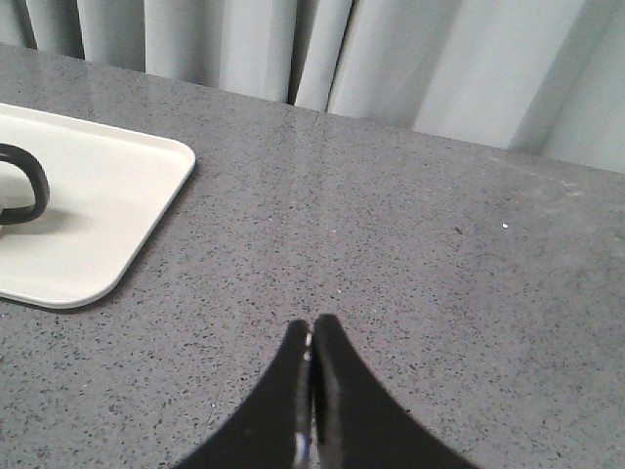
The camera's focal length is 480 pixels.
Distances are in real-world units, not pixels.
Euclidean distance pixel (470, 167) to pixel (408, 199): 11 cm.
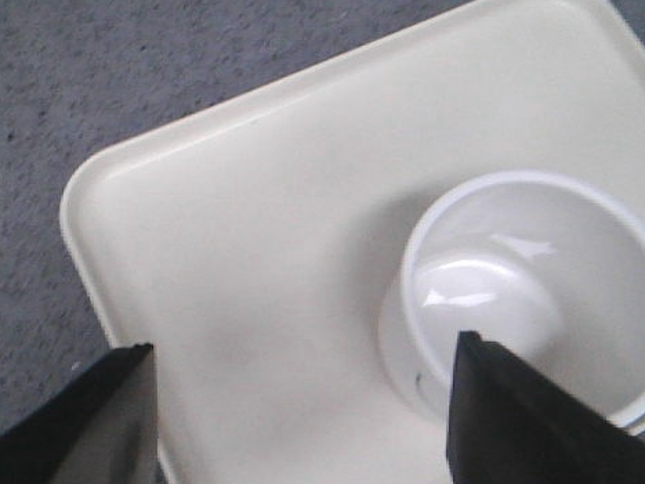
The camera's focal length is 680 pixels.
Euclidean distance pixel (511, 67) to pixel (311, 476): 22 cm.
